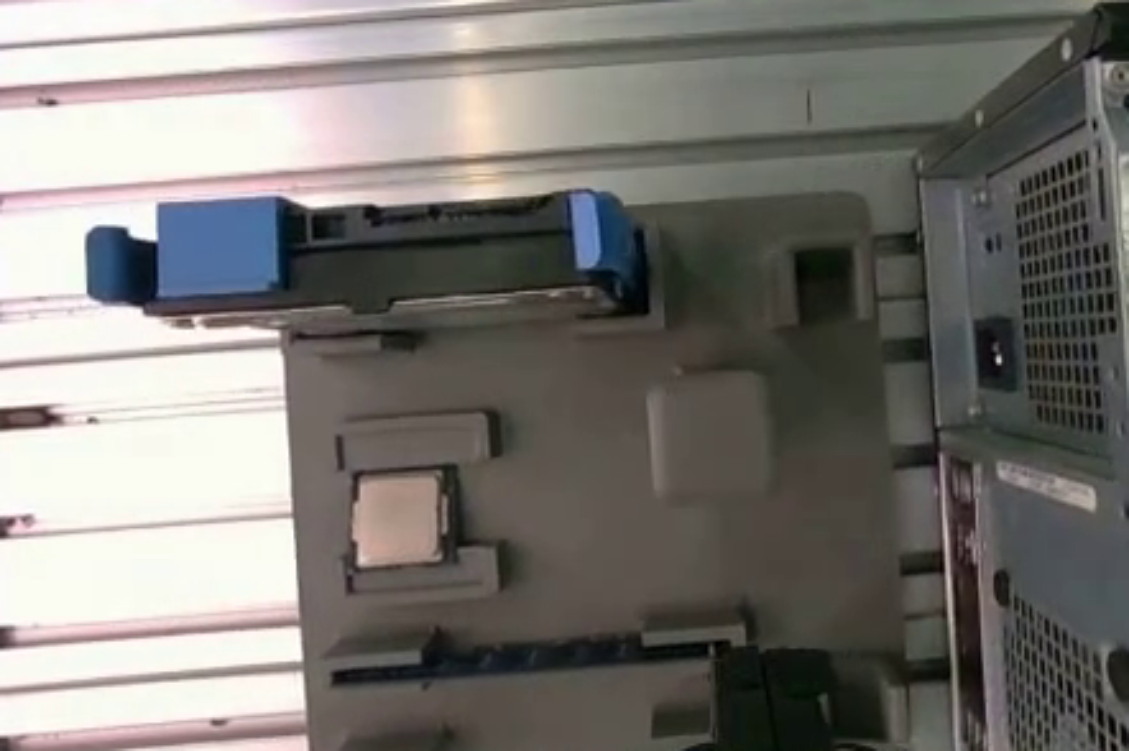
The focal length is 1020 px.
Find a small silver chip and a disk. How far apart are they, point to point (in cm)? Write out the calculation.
Small silver chip: at (399, 519), depth: about 35.6 cm
Disk: at (374, 249), depth: about 22.3 cm
Difference in the image plane: about 9.4 cm
Depth difference = 35.6 - 22.3 = 13.3 cm
Distance = sqrt(difference in the image plane^2 + depth difference^2) = sqrt(9.4^2 + 13.3^2) = 16.3 cm
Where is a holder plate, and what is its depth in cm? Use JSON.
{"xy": [731, 448], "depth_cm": 23.3}
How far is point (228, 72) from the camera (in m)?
0.382
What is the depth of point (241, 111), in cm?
38.0
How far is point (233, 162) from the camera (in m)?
0.379
